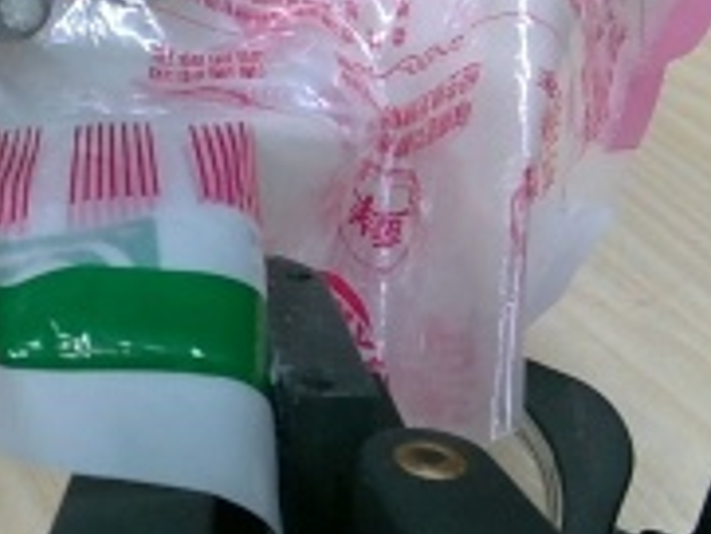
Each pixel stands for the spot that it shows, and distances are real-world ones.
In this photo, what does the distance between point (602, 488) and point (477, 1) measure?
3.95 inches

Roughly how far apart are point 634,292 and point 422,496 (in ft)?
0.811

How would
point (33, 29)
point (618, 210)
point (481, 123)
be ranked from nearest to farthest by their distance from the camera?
point (33, 29), point (481, 123), point (618, 210)

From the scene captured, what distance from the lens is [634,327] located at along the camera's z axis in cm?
29.6

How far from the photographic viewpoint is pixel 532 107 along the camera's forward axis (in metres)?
0.137

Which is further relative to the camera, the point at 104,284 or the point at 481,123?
the point at 481,123

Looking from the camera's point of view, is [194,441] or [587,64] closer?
[194,441]

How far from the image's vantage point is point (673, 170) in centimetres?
32.9

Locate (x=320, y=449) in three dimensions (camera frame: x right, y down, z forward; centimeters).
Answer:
(-0.3, 1.7, 7.9)

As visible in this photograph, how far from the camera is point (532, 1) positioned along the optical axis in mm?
137

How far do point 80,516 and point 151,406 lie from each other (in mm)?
12

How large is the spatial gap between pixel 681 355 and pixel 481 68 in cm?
18.1

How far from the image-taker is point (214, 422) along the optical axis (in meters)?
0.073

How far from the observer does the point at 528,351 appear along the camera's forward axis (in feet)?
0.958

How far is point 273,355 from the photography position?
0.281 ft

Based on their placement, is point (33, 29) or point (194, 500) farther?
point (33, 29)

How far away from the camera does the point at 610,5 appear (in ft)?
0.497

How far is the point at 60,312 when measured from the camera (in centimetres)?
7.5

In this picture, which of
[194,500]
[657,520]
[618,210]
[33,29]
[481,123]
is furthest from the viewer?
[618,210]

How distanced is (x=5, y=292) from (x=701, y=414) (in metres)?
0.248

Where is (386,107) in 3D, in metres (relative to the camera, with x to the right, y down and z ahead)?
(0.004, -0.026, 0.145)

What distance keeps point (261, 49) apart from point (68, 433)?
88 mm

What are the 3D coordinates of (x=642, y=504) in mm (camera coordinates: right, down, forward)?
(79, 68, 266)
